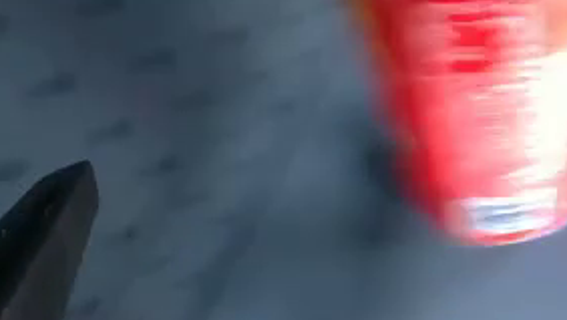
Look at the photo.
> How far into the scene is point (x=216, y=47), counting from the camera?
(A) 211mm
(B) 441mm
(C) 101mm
(A)
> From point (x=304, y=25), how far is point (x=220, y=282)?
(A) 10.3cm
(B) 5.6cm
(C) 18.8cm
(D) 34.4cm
(A)
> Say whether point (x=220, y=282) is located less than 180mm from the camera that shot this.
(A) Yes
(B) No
(B)
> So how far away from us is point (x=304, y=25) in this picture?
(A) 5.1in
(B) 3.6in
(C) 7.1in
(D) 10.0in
(D)
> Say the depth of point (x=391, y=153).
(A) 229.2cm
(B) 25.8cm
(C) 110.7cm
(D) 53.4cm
(B)
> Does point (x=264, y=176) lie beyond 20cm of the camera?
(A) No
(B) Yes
(B)
